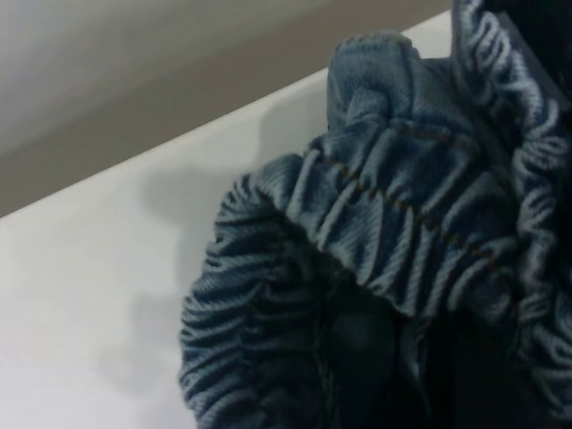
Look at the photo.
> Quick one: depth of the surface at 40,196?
31.5cm
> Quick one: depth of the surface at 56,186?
31.7cm
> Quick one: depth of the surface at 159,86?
33.0cm
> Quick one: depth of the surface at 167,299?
30.4cm
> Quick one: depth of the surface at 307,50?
33.9cm
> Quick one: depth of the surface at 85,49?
31.4cm
